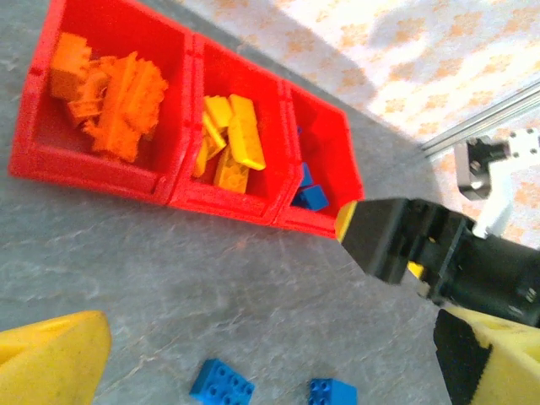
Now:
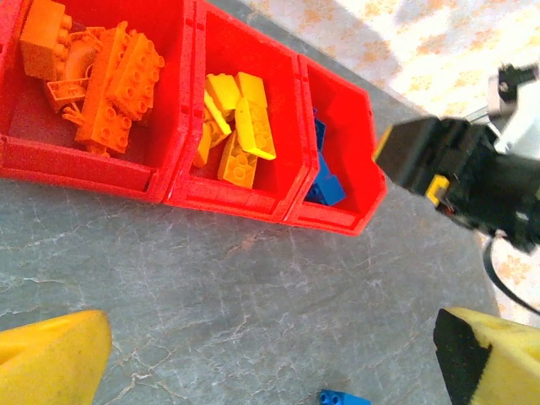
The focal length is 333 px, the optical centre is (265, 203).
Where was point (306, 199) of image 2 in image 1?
[293, 204]
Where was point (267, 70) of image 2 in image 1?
[255, 93]
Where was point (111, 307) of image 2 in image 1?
[122, 297]
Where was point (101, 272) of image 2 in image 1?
[113, 265]
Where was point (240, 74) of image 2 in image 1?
[233, 96]
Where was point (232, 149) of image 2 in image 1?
[226, 161]
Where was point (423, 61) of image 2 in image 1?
[396, 86]
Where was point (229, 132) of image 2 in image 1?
[223, 145]
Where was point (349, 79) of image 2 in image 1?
[330, 102]
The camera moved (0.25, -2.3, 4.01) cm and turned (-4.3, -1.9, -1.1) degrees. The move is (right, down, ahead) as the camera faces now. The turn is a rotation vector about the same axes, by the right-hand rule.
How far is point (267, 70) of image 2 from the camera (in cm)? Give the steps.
Match in image 1: (255, 93)
Lens distortion: small
With the camera's turn undone = (255, 93) rotated by (4.3, 1.9, 1.1) degrees = (268, 64)
Disparity in y = 64 - 70 = -6 px, too small to triangulate
Depth: about 36.7 cm
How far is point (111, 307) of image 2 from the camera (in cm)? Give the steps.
Match in image 1: (122, 297)
Lens distortion: small
With the camera's turn undone = (122, 297) rotated by (4.3, 1.9, 1.1) degrees = (136, 267)
Disparity in y = 267 - 307 = -40 px
Pixels from centre = 267 - 203 = 64 px
Depth = (focal length * move down - pixels from centre * move ahead) / disparity = (333 * (-2.3) - 64 * 4.01) / (-40) = (-765.9 - 256.64) / (-40) = -1022.54 / (-40) = 25.6 cm
